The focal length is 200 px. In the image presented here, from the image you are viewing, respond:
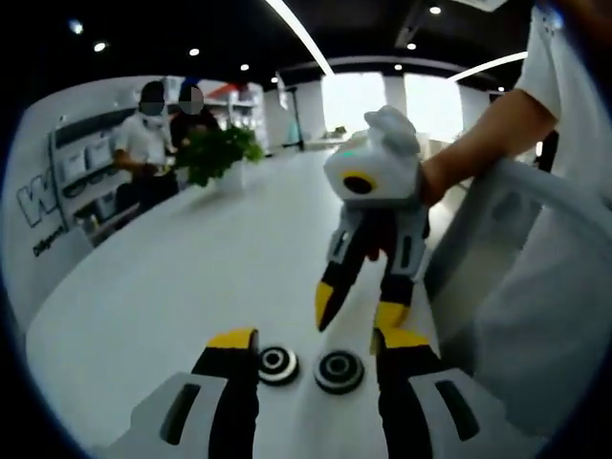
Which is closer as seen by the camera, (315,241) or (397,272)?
(397,272)

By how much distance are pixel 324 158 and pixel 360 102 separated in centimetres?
409.6

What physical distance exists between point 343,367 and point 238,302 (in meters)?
0.166

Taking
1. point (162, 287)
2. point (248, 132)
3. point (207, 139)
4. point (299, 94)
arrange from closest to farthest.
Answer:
point (162, 287) < point (207, 139) < point (248, 132) < point (299, 94)

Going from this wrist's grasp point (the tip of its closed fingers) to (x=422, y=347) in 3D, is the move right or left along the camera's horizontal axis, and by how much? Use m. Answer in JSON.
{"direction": "right", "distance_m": 0.048}

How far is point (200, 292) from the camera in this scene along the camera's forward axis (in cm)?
27.2

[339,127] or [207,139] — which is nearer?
[207,139]

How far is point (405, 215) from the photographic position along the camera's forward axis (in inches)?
6.42

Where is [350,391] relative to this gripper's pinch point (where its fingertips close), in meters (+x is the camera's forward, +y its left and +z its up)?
(0.020, -0.029, -0.078)

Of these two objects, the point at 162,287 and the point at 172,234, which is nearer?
the point at 162,287

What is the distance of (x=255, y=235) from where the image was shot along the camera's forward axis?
1.368 ft

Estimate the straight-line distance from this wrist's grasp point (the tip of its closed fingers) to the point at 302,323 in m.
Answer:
0.106

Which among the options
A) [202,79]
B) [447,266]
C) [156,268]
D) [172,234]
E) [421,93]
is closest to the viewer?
[447,266]

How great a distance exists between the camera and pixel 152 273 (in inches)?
12.91

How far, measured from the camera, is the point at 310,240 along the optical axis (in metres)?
0.371

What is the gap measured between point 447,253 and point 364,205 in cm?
14.9

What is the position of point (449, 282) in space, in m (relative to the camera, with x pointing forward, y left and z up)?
(0.217, -0.180, -0.063)

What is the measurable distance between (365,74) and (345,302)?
17.983ft

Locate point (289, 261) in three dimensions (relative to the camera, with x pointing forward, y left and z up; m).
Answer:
(0.322, 0.037, -0.044)

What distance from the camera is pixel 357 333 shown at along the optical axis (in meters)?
0.191

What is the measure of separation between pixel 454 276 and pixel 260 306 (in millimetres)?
255

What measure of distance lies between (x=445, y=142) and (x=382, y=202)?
15.002 feet

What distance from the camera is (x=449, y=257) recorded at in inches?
8.83

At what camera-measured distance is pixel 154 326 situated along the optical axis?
0.205 meters

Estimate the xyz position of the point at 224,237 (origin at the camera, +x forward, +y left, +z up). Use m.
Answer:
(0.426, 0.198, -0.007)

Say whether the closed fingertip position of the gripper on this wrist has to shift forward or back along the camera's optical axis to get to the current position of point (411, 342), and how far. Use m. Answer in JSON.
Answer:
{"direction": "back", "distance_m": 0.036}

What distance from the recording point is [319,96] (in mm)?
4301
